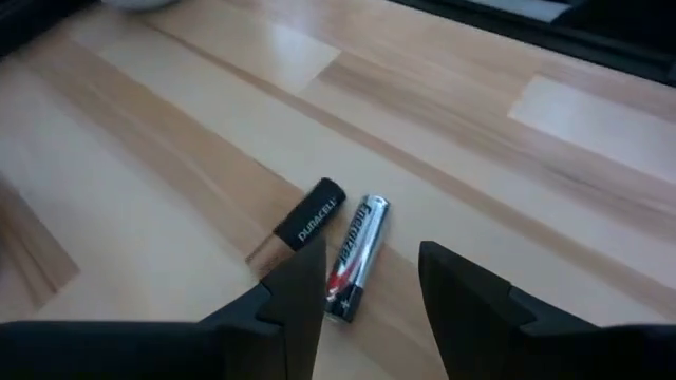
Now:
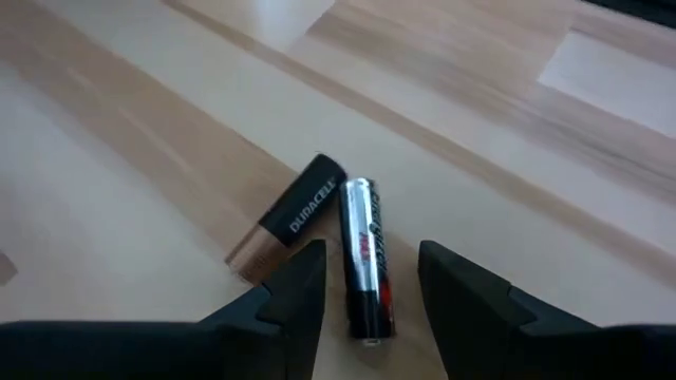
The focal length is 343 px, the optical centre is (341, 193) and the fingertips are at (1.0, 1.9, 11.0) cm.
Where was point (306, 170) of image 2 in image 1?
[312, 191]
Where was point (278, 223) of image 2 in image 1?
[288, 232]
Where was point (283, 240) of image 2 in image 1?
[293, 246]
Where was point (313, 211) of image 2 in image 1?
[317, 224]
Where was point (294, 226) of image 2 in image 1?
[301, 235]
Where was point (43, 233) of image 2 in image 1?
[99, 242]
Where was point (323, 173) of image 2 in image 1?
[326, 194]
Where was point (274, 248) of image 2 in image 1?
[284, 252]
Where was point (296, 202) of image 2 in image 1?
[303, 216]
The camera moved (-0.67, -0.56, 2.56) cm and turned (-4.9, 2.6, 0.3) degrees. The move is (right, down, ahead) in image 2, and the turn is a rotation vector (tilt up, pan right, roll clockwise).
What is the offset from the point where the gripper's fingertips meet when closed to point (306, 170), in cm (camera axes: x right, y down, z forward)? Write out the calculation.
Same point in image 1: (312, 191)
Lens distortion: small
With the camera's turn undone = (312, 191) rotated by (4.9, -2.6, -0.3) degrees = (296, 162)
Parallax in x = 296 - 306 = -10 px
Pixels from centre = 296 - 341 = -45 px
Depth = (focal length × move right - pixels from centre × move ahead) / parallax = (343 × (-0.67) - (-45) × 2.56) / (-10) = (-229.81 - (-115.2)) / (-10) = -114.61 / (-10) = 11.5 cm
Right of the camera = (x - centre x) × depth / focal length = (306 - 341) × 11.5 / 343 = -1.2 cm
Down from the camera = (y - centre y) × depth / focal length = (170 - 193) × 11.5 / 343 = -0.8 cm
Offset = (right, down, depth) - fingertips = (-1.2, -0.8, 11.5) - (1.0, 1.9, 11.0) = (-2.2, -2.7, 0.5) cm
Between the fingers? no
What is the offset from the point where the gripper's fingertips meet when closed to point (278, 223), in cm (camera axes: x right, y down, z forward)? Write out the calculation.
Same point in image 1: (288, 232)
Lens distortion: small
With the camera's turn undone = (288, 232) rotated by (4.9, -2.6, -0.3) degrees = (272, 203)
Parallax in y = 203 - 223 = -20 px
Pixels from centre = 203 - 193 = 10 px
Depth = (focal length × move down - pixels from centre × move ahead) / parallax = (343 × (-0.56) - 10 × 2.56) / (-20) = (-192.08 - 25.6) / (-20) = -217.68 / (-20) = 10.9 cm
Right of the camera = (x - centre x) × depth / focal length = (278 - 341) × 10.9 / 343 = -2.0 cm
Down from the camera = (y - centre y) × depth / focal length = (223 - 193) × 10.9 / 343 = 1.0 cm
Offset = (right, down, depth) - fingertips = (-2.0, 1.0, 10.9) - (1.0, 1.9, 11.0) = (-3.0, -0.9, -0.1) cm
Between the fingers? maybe
